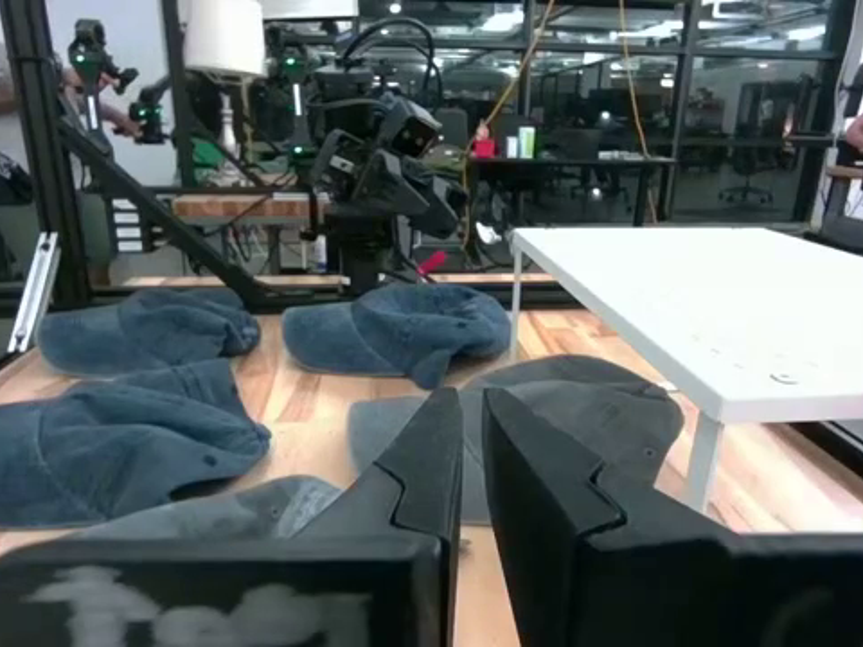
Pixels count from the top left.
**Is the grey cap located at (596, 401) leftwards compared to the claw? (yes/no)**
no

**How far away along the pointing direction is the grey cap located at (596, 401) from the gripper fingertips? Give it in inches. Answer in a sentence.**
Along the tool axis, the grey cap located at (596, 401) sits beyond the tool tip by 10.4 in.

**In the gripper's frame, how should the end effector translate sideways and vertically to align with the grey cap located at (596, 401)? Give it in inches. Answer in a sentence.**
To center the grey cap located at (596, 401) on the tool axis, the gripper moves 4.2 in to the right and 5.4 in down.

